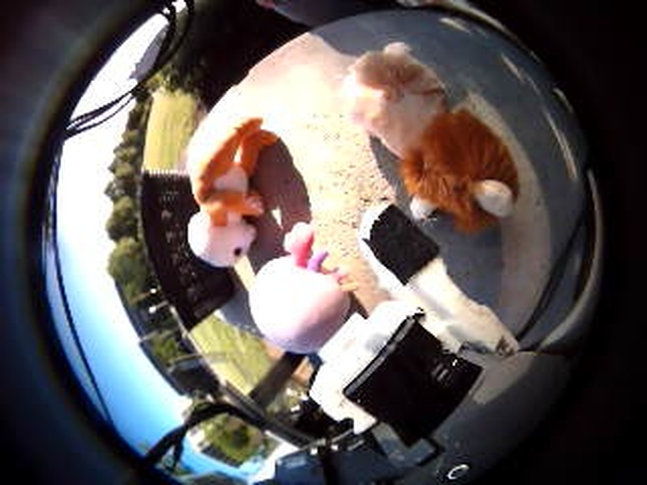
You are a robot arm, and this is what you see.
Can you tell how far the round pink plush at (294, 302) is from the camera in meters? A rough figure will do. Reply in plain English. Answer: 0.12 m.
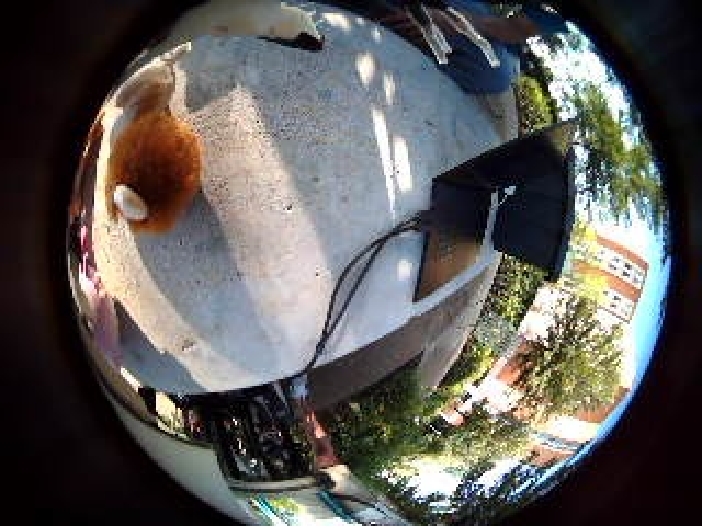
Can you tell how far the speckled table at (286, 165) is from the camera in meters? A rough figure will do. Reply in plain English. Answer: 0.14 m.
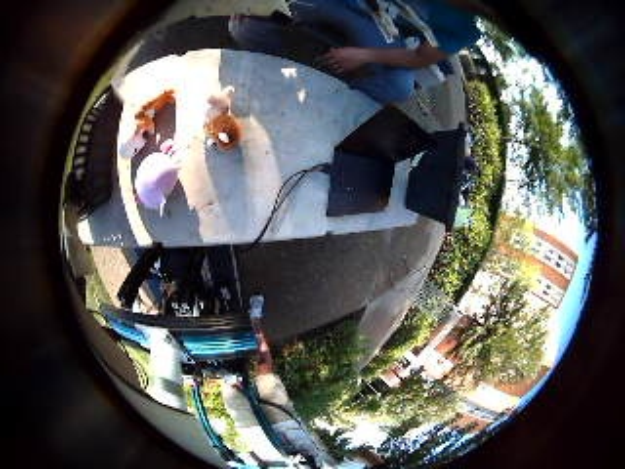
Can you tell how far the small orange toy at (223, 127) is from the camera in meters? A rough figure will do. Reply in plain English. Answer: 0.25 m.
